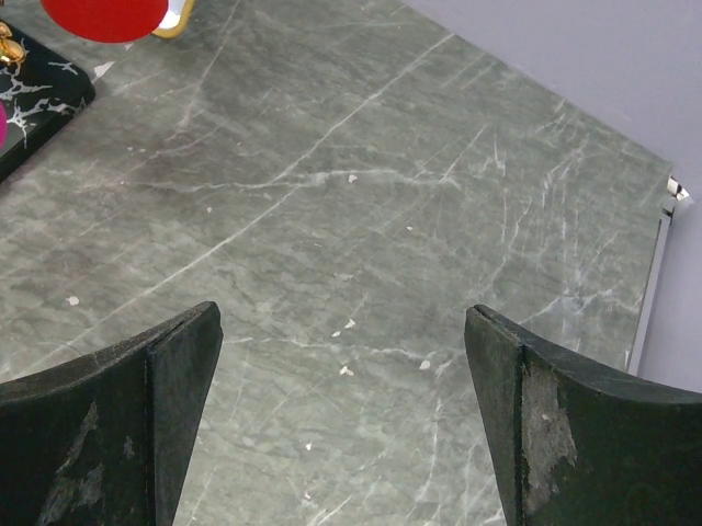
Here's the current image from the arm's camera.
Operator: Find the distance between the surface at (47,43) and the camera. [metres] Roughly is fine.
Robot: 0.41 m
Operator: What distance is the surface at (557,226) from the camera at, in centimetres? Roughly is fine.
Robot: 47 cm
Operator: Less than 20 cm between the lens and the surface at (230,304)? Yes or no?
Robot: no
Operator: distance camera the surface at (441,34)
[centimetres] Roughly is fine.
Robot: 53 cm
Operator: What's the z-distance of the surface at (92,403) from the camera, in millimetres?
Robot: 75 mm
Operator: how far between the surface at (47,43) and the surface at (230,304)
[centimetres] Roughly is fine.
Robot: 31 cm
